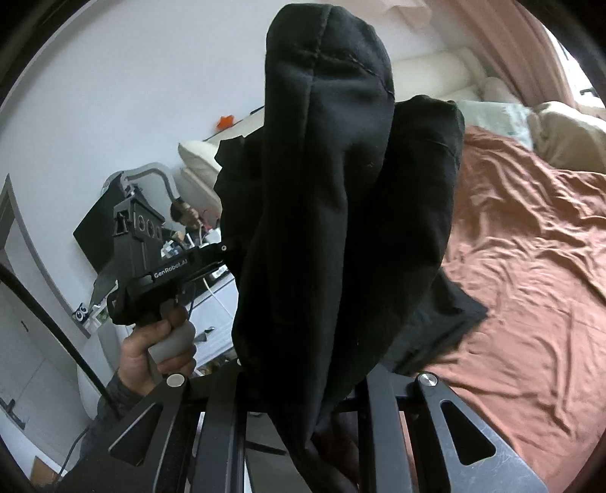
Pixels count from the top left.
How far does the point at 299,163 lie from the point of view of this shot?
Measured from the camera, the point at 299,163 is 5.5 centimeters away.

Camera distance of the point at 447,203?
The point at 447,203 lies at roughly 6.2 centimeters from the camera.

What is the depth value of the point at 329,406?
The camera is separated from the point at 329,406 by 7.3 centimeters.

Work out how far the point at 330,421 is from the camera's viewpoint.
From where the picture was taken, the point at 330,421 is about 7.8 centimeters away.

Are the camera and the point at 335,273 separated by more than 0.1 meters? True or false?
false

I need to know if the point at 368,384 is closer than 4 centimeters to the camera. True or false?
false

